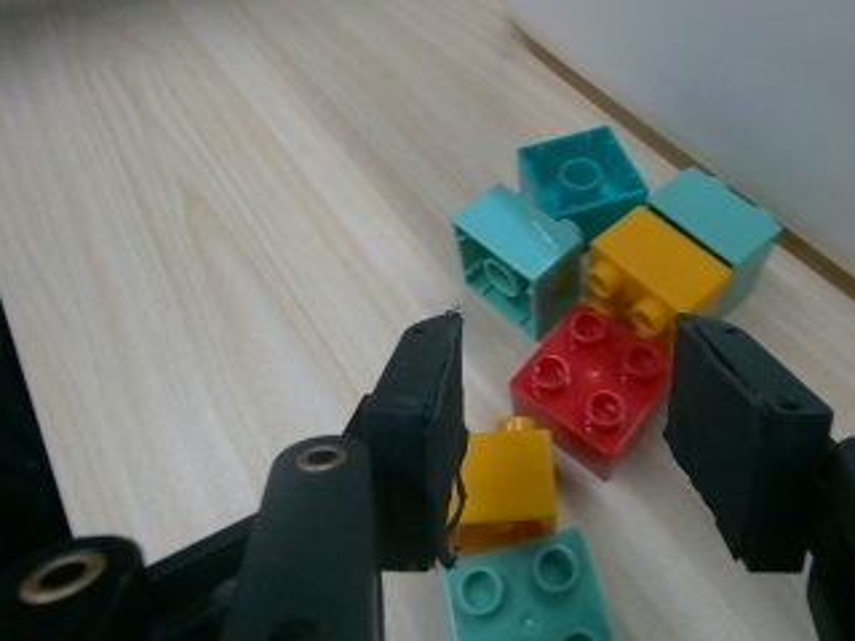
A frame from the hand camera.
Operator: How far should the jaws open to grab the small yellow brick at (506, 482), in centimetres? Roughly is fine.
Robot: I'd estimate 2 cm.
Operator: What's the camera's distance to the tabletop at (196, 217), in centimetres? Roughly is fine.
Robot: The tabletop at (196, 217) sits about 21 cm away.
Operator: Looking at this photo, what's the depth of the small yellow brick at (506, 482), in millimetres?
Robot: It's about 122 mm away.
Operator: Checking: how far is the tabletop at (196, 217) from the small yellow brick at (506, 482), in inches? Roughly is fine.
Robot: About 6 in.
